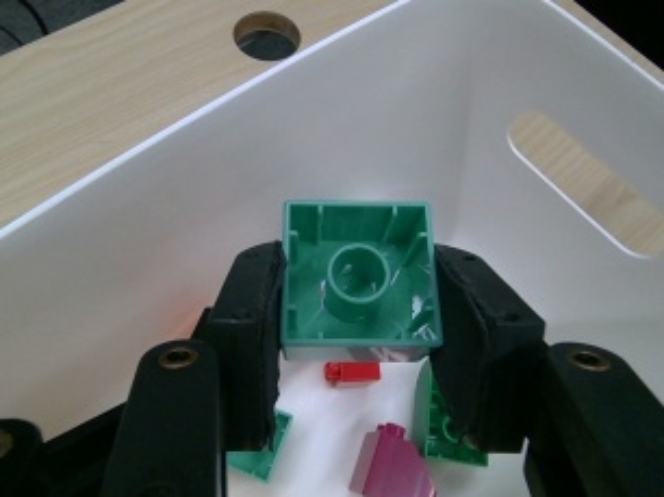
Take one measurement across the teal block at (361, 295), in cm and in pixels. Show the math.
Actual span ≈ 3.0 cm
Edges: (361, 202), (361, 359)
Span in pixels = 359 - 202 = 157 px
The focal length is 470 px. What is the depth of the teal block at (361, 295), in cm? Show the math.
Depth = focal length · actual span / span in pixels = 470 · 3.0 / 157 = 9.0 cm
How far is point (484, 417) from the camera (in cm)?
7.1
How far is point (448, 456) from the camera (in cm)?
21.7
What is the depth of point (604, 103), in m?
0.177
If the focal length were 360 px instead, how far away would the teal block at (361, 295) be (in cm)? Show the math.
Depth = focal length · actual span / span in pixels = 360 · 3.0 / 157 = 6.9 cm
